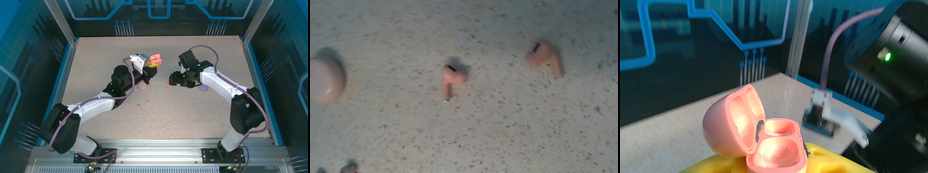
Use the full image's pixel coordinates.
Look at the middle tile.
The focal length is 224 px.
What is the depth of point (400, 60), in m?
0.213
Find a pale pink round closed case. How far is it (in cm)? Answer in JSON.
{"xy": [322, 78], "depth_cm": 22.4}
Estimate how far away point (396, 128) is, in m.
0.224
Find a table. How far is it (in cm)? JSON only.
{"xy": [500, 148], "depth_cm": 19.1}
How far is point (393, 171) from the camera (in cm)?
23.2
